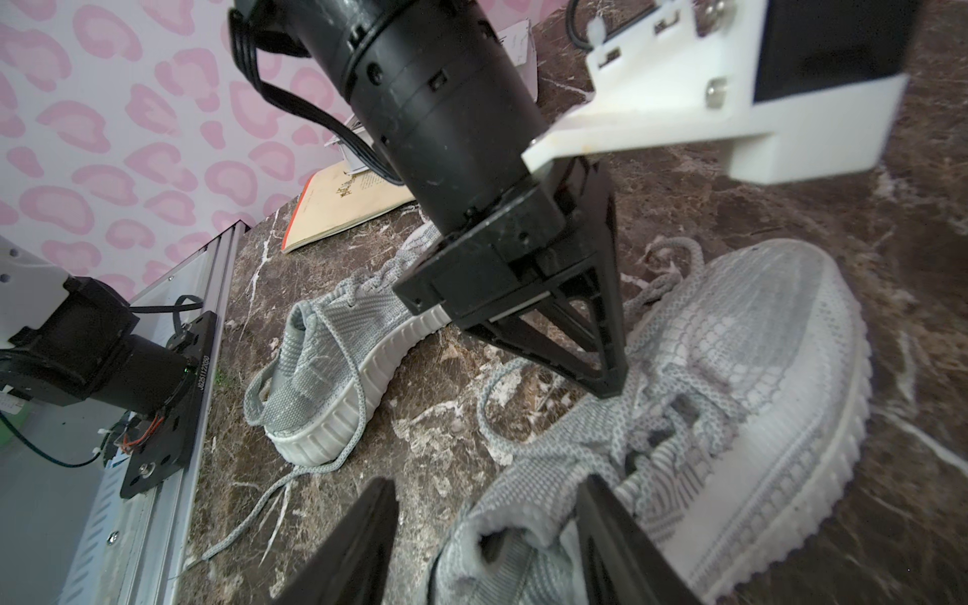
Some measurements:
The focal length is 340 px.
Operator: Would at least one of these be false in the camera view: 'the yellow booklet is right of the gripper', 'the gripper is left of the yellow booklet'?
Robot: yes
Operator: If the photo is trimmed a little at a time from the top, which of the shoe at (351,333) or the yellow booklet gets cut off first?
Robot: the yellow booklet
